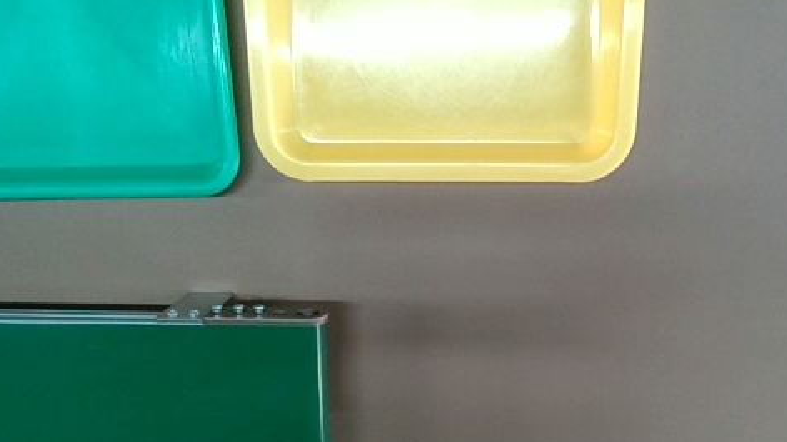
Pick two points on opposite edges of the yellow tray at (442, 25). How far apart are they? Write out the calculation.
True size ≈ 26.4 cm
Edges: (247, 29), (641, 29)
Apparent size = 641 - 247 = 394 px
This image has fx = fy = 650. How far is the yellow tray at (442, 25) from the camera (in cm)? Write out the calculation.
Depth = focal length × true size / apparent size = 650 × 26.4 / 394 = 43.6 cm
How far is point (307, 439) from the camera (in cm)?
46.6
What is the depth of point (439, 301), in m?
0.506
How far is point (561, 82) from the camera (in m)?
0.466
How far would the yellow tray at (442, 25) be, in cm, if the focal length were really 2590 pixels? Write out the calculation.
Depth = focal length × true size / apparent size = 2590 × 26.4 / 394 = 173.5 cm
